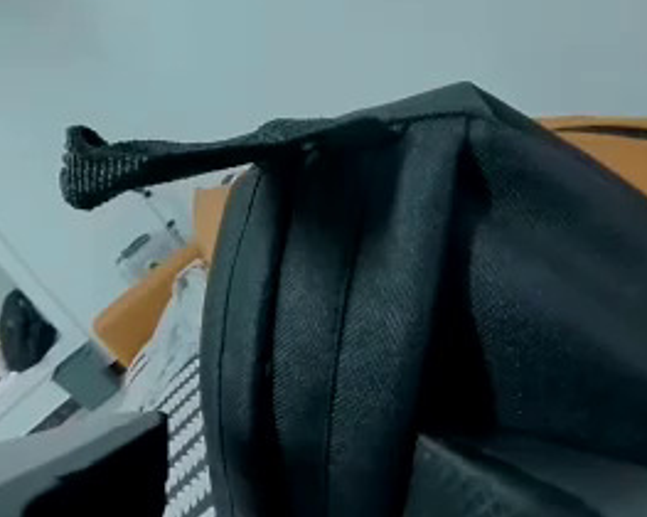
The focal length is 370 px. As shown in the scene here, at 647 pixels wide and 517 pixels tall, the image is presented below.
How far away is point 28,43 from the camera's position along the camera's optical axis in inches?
58.35

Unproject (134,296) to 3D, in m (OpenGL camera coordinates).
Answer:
(-0.653, -0.141, -1.190)

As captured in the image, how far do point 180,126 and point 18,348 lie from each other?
1724 mm

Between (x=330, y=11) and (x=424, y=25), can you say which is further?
(x=330, y=11)

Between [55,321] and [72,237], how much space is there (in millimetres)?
526

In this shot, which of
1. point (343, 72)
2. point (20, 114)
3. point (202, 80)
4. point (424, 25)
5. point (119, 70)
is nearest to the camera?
point (424, 25)

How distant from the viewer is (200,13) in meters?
0.650

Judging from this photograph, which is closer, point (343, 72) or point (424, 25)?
point (424, 25)

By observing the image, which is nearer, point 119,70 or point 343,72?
point 343,72

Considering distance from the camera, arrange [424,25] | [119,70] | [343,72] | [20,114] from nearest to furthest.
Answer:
[424,25], [343,72], [119,70], [20,114]

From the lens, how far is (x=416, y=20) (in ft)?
1.200

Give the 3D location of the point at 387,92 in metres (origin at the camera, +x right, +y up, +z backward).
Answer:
(0.090, 0.222, -0.476)

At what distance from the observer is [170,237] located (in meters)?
1.931

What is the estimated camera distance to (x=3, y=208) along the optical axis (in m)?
1.613

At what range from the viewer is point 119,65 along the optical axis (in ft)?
4.210

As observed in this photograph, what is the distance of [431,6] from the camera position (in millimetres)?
341

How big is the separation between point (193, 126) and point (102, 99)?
3.698 ft

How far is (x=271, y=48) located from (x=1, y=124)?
1.948 m

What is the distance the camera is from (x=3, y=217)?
1.623 metres

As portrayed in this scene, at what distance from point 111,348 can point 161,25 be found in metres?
1.065

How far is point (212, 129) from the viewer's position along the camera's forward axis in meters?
1.007

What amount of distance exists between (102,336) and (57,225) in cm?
105.3

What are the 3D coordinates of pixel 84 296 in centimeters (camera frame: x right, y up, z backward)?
(-139.1, -24.6, -192.2)
